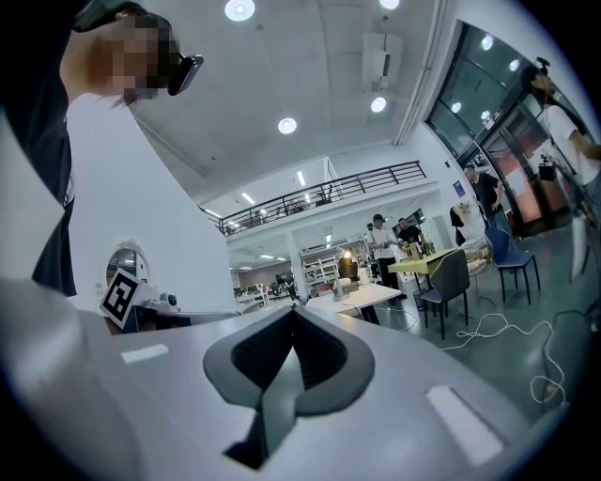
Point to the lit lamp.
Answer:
(345,256)

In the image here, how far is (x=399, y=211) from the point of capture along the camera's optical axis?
510.6 centimetres

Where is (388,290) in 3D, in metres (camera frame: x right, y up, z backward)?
(0.652, -0.386, -0.885)

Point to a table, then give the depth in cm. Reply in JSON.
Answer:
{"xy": [371, 297], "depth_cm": 88.9}

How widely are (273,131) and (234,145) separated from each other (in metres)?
1.520

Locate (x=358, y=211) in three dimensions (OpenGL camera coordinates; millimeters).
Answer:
(1800, 747, -3990)

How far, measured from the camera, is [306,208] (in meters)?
4.646

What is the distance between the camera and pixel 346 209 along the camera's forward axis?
13.214 feet

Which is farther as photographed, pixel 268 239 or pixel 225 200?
pixel 225 200

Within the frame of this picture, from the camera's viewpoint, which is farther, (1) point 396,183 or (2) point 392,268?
(1) point 396,183

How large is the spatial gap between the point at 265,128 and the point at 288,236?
12.564 feet

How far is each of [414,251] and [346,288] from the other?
1.399m

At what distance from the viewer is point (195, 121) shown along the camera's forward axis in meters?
3.167

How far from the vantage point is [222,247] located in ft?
8.117

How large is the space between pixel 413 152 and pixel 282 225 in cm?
559.1

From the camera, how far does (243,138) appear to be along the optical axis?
14.149ft

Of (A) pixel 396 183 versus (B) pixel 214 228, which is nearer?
(B) pixel 214 228

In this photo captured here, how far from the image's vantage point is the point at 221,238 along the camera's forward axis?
8.248 ft

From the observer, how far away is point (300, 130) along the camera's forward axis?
14.652 ft
